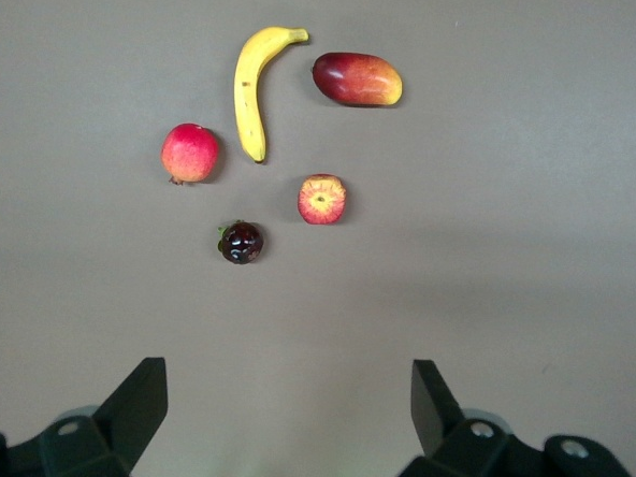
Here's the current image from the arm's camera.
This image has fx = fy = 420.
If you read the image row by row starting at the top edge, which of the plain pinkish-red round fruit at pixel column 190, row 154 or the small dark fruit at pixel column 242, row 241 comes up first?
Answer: the plain pinkish-red round fruit
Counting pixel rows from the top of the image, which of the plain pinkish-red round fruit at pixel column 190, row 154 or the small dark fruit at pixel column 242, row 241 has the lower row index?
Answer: the plain pinkish-red round fruit
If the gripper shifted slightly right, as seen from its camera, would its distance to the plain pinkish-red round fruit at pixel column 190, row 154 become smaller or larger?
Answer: larger
